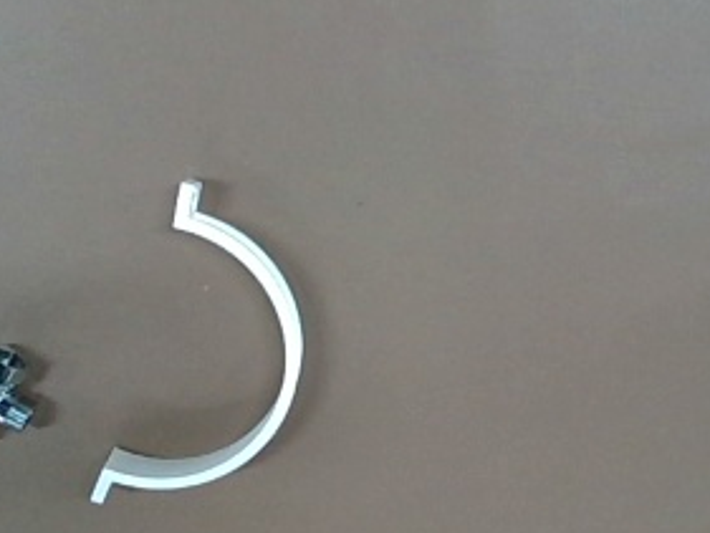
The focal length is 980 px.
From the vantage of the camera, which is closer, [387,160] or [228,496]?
[387,160]

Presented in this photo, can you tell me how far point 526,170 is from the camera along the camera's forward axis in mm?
544

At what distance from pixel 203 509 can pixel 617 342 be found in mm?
262

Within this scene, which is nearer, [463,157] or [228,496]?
[463,157]

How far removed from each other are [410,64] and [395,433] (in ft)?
0.696

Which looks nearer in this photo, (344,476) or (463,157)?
(463,157)

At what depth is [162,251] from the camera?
22.00 inches

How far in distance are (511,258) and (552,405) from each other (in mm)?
90

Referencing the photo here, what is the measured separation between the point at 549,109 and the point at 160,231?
0.228m

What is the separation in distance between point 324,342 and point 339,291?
0.102 ft

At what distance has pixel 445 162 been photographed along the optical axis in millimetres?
545

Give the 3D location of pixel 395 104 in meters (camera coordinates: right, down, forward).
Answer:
(0.022, -0.090, 0.539)

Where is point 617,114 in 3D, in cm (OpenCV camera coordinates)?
(14.5, -8.4, 53.7)

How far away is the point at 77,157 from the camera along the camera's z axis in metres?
0.550

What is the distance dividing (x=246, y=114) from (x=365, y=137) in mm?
67

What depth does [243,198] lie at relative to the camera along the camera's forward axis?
21.72 inches

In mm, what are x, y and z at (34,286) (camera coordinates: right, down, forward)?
(-185, 11, 565)

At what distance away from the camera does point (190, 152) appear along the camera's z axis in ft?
1.796

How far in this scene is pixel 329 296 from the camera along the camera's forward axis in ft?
1.841

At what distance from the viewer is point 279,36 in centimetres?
53.4

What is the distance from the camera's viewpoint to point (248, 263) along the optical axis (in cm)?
54.0
